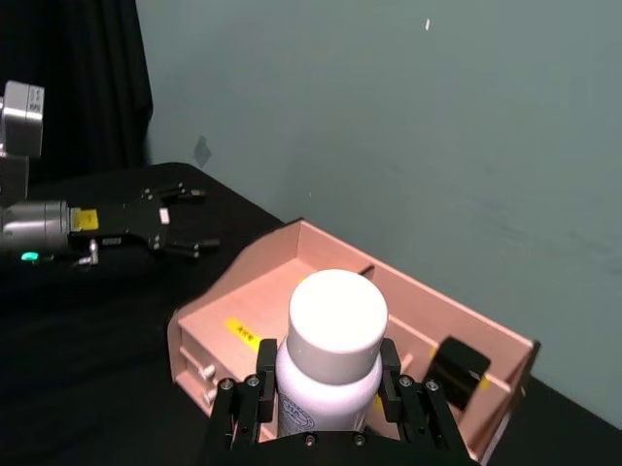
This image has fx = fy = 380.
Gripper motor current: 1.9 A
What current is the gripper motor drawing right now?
1.9 A
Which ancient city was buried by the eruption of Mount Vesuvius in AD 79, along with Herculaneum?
Pompeii
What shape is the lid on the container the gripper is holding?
The lid is round, like a short cylinder with a flat top.
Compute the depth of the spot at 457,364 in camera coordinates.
approx. 28.3 cm
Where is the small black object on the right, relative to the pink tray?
Inside the pink tray
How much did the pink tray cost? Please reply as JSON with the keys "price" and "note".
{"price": null, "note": "The photo can't show what the tray cost."}
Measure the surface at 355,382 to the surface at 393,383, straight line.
approx. 1.9 cm
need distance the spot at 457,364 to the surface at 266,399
approx. 19.6 cm
